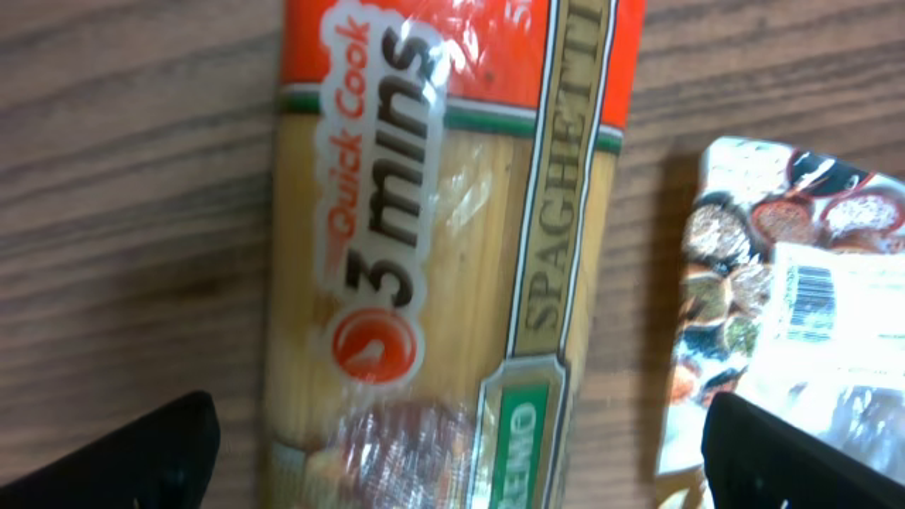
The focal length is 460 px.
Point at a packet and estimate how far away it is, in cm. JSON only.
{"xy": [454, 99], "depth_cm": 8.8}
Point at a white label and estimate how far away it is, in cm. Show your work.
Pixel: (835, 320)
Opposite edges: (828, 377), (842, 254)
Apparent span = √((842 - 828)² + (377 - 254)²) = 124 px
Physical span ≈ 3.6 cm
Depth = focal length · physical span / apparent span = 460 · 3.6 / 124 = 13.4 cm
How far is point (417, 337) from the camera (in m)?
0.098
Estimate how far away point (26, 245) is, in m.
0.117
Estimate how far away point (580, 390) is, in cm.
14.8
